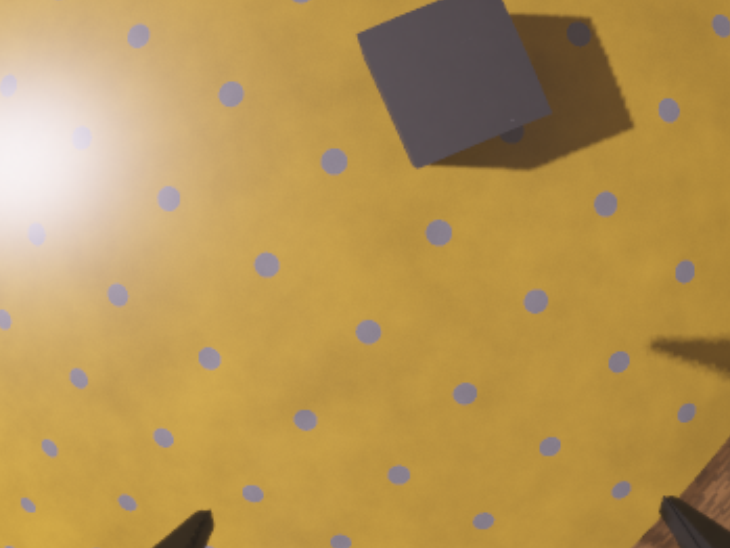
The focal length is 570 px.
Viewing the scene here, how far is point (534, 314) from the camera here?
0.886 feet

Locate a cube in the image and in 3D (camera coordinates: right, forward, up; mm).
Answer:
(452, 74), at (31, 196, 72)

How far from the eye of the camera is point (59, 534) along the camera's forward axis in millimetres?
317

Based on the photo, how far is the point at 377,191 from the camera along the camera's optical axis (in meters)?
0.261

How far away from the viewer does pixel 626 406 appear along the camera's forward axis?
279mm

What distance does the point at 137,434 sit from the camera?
0.295 m

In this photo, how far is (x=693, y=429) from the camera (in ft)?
0.922

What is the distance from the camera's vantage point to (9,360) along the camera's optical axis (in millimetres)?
290

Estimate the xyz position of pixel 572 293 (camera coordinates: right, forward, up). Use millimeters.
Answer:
(102, 267, -10)

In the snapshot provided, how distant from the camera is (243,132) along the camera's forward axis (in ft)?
0.844

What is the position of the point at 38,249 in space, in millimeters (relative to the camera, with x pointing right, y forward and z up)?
(-177, 274, 13)
